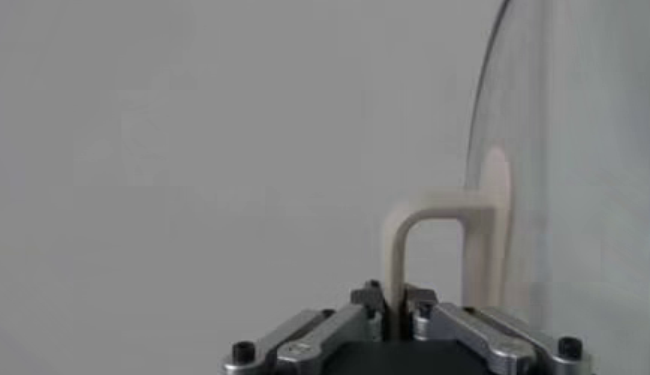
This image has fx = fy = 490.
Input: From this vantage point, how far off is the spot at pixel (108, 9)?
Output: 0.424 m
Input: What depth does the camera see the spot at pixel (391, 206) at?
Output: 0.460 m
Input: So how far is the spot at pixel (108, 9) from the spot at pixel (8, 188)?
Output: 0.186 m
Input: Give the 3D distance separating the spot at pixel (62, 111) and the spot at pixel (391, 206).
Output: 0.304 m
